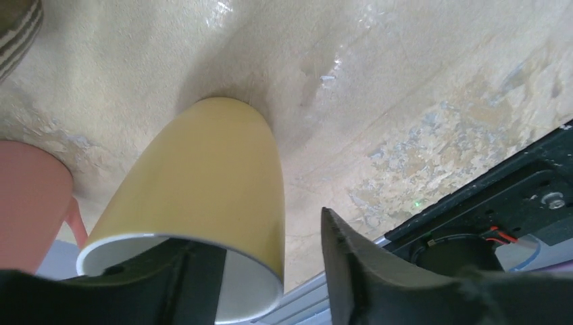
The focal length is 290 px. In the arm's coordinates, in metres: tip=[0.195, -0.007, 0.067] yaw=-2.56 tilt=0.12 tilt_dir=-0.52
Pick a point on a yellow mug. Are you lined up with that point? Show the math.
Yellow mug: pixel (199, 193)
Spot straight below the gripper: (275, 212)
Offset right in the image ≈ -0.024 m
Offset up in the image ≈ 0.041 m
Image right, in the arm's axes = (cos(yaw), sin(yaw)) = (cos(-2.56), sin(-2.56)) = (-0.836, -0.549)
Image up, in the arm's axes = (-sin(yaw), cos(yaw)) = (0.549, -0.836)
Move = offset right × image right + offset up × image up = -0.024 × (-0.836, -0.549) + 0.041 × (0.549, -0.836) = (0.043, -0.021) m
Target = tip + move = (0.195, -0.007) + (0.043, -0.021) = (0.238, -0.028) m
Distance to move = √(0.043² + (-0.021)²) = 0.048 m
Lined up (within 0.02 m)? 0.048 ≥ 0.02, so no
